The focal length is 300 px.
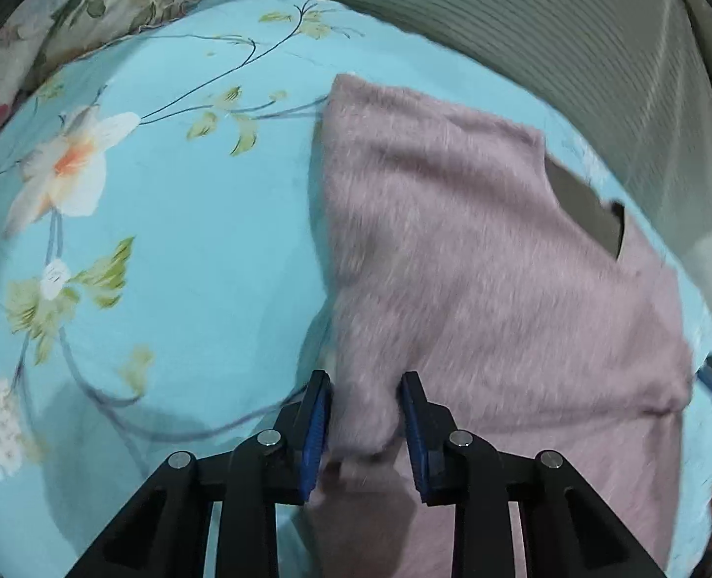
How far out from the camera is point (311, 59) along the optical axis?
0.202 metres

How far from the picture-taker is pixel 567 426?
0.475ft

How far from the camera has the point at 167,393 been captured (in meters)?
0.105

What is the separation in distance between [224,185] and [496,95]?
304 mm

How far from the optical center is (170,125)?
14.9cm

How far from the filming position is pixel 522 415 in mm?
134

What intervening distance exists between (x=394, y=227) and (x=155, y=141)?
0.508 ft

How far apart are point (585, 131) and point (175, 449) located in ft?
1.745

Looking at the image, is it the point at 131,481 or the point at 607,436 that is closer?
the point at 131,481

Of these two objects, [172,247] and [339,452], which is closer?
[339,452]

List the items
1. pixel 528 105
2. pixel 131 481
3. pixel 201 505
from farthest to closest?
1. pixel 528 105
2. pixel 131 481
3. pixel 201 505

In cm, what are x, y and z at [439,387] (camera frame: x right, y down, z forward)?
(3.7, 4.3, 12.6)

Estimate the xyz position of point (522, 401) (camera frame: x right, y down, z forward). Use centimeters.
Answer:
(8.5, 5.7, 13.3)

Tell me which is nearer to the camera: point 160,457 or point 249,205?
point 160,457

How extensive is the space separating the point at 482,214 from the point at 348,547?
0.604ft

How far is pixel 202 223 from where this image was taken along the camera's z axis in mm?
138

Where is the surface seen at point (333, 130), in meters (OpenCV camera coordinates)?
(-0.013, -0.086, 0.151)

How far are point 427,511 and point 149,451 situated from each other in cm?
12.5

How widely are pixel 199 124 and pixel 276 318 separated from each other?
5.35 inches

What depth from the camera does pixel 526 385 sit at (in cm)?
13.6

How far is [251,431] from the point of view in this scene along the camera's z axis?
0.364 feet

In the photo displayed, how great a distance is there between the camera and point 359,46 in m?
0.225

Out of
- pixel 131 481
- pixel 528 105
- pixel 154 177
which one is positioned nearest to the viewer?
pixel 131 481
